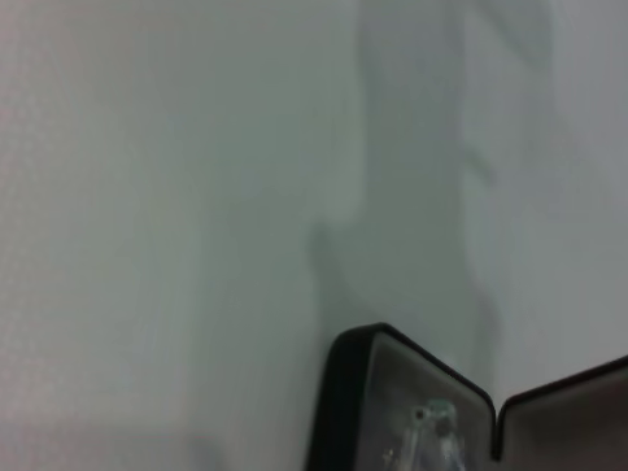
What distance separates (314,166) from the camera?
21.4cm

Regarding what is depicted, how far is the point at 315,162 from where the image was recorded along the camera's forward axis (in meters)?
0.21

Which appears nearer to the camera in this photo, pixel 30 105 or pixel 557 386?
pixel 30 105

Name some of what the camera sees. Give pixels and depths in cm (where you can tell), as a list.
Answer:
- case [336,417]: 19.5 cm
- glasses [457,465]

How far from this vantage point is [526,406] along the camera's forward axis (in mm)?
232

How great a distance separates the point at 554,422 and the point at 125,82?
14.5cm

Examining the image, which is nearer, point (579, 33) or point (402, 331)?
point (402, 331)

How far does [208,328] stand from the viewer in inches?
6.86

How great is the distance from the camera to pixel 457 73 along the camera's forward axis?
0.29 m

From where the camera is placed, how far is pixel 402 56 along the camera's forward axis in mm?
261

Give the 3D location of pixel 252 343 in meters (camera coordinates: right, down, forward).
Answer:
(-0.015, 0.025, 0.184)

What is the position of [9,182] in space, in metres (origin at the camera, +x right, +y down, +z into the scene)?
(-0.055, -0.010, 0.144)

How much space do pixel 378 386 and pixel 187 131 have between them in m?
0.08

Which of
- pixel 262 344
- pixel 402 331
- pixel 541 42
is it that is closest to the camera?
pixel 262 344

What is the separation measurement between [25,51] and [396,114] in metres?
0.13

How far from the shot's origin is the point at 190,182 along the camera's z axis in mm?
178

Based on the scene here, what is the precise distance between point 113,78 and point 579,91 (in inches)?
10.98

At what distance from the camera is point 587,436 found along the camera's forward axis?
0.20 meters
